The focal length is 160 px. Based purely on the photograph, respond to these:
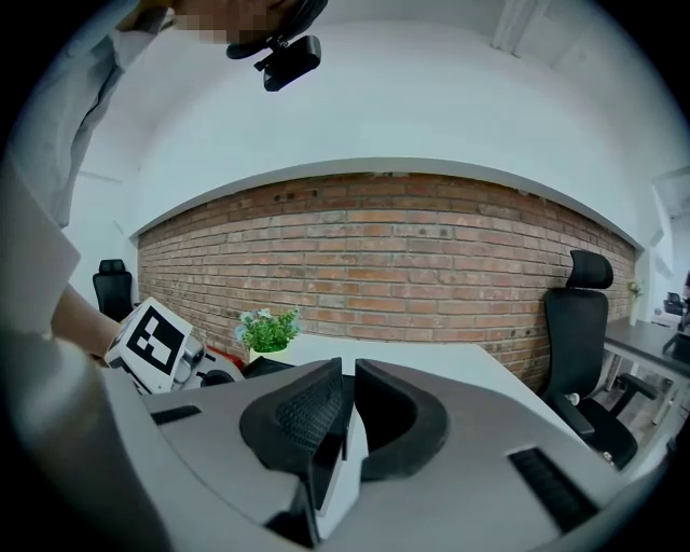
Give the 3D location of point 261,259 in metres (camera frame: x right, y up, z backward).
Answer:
(-0.422, 0.084, -0.768)

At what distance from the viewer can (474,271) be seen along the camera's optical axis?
568 mm

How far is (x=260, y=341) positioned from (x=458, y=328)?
73.0 centimetres

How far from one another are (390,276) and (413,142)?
1.704 ft

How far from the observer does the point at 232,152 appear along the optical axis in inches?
24.42

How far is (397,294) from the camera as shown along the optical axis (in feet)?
2.077

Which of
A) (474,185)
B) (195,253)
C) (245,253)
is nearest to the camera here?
(474,185)

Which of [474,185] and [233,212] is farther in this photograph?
[233,212]

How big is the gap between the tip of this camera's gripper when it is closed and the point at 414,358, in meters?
0.535

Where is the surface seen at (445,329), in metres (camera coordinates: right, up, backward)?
(0.417, -0.221, -0.592)

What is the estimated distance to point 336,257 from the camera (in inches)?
26.81

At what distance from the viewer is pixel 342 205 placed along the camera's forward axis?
26.53 inches

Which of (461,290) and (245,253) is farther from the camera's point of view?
(245,253)

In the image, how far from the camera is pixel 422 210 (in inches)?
24.02

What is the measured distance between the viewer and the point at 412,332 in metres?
0.622

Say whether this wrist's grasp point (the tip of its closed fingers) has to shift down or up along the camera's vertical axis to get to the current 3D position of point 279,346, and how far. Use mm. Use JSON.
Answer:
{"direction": "down", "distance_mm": 155}

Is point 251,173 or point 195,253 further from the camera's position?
point 195,253

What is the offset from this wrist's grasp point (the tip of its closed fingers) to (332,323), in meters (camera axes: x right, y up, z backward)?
(-0.047, -0.158, -0.586)

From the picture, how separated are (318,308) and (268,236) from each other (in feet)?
1.421

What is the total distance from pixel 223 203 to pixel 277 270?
2.021 ft

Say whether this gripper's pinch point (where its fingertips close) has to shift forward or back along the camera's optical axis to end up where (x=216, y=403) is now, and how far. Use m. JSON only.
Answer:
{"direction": "back", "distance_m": 0.068}

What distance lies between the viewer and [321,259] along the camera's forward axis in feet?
2.280

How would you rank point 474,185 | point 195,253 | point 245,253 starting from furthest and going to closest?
point 195,253, point 245,253, point 474,185

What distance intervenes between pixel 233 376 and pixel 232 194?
1.038 metres

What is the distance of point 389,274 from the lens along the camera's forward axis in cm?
63.8

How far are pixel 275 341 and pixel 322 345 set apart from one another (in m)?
0.239

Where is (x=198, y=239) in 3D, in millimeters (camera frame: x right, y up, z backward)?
(-1018, 252, -897)
